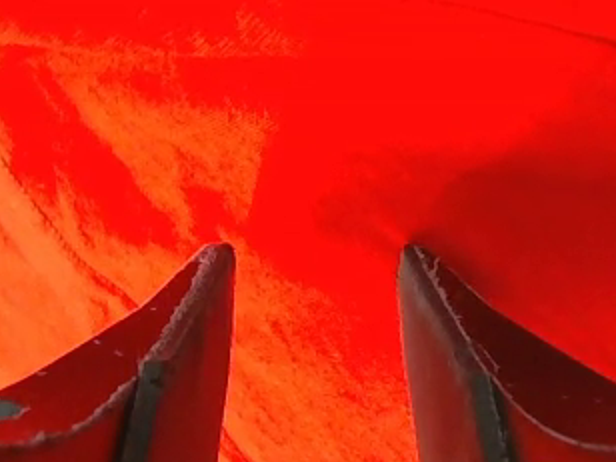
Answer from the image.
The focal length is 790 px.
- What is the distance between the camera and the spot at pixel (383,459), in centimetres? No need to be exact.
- Around 18 cm.
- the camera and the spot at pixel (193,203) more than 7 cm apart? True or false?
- true
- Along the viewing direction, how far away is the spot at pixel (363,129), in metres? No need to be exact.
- It's about 0.14 m away.
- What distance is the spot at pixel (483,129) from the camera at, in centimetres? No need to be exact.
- Somewhere near 13 cm.
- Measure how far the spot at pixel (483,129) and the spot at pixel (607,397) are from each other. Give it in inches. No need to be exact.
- It comes to 2 in.
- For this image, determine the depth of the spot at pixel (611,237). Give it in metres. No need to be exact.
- I'd estimate 0.13 m.
